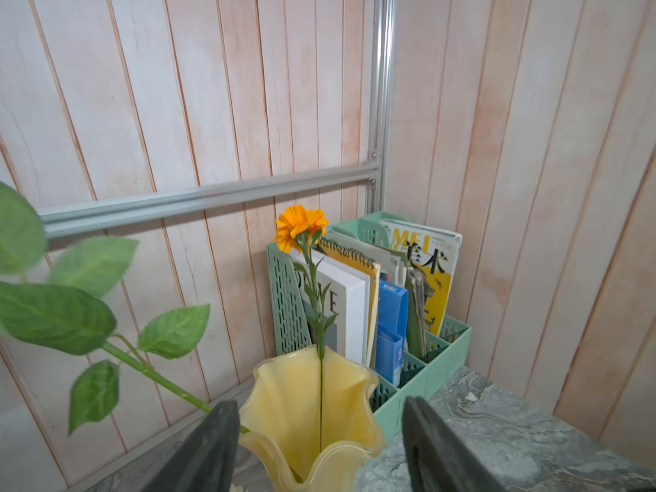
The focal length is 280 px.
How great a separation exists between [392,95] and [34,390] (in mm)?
801

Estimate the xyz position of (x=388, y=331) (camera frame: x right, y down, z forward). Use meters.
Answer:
(0.096, 0.130, 0.447)

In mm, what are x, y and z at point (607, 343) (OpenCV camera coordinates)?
(470, 154, 475)

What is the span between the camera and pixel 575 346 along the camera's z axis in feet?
1.663

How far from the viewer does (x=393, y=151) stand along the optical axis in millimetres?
675

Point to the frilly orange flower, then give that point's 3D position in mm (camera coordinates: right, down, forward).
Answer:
(301,226), at (-29, -19, 287)

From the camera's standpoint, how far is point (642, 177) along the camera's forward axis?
1.331ft

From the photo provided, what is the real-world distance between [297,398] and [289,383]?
0.86 inches

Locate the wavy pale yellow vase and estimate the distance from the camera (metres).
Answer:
(274, 404), 0.299 metres

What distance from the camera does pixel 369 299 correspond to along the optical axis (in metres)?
0.406

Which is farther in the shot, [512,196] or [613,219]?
[512,196]

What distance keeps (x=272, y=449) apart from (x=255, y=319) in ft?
1.253

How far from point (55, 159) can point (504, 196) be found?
70.1cm

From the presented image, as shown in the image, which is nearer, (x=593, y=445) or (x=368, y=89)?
(x=593, y=445)

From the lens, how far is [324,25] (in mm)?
526

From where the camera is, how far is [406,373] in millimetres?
507

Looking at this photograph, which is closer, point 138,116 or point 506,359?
point 138,116

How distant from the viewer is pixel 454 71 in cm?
54.4

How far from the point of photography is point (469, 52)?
1.702 ft
